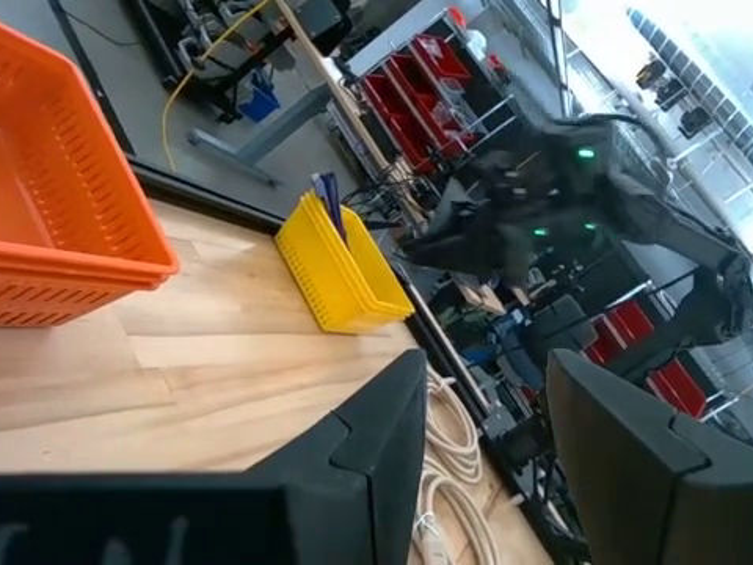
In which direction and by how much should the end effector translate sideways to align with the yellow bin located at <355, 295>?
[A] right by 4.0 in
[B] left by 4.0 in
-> [B] left by 4.0 in
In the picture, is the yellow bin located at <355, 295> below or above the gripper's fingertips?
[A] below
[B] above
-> [B] above
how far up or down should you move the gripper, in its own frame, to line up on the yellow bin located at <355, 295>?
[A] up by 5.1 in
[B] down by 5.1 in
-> [B] down by 5.1 in
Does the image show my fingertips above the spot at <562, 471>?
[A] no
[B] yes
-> [B] yes
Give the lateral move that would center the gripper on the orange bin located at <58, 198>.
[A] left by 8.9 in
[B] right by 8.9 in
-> [A] left by 8.9 in
